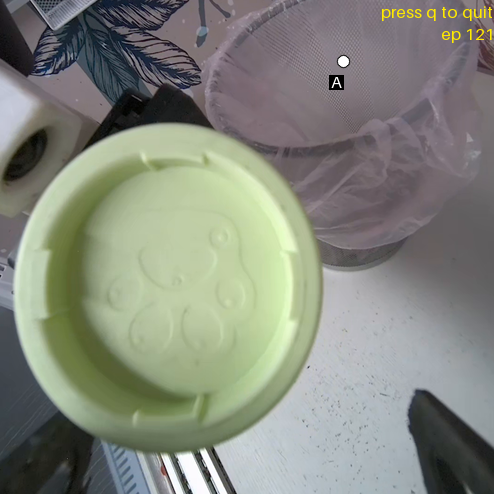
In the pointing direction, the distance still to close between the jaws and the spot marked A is 38.6 centimetres.
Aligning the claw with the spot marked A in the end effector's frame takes 11.5 centimetres to the right and 8.5 centimetres up.
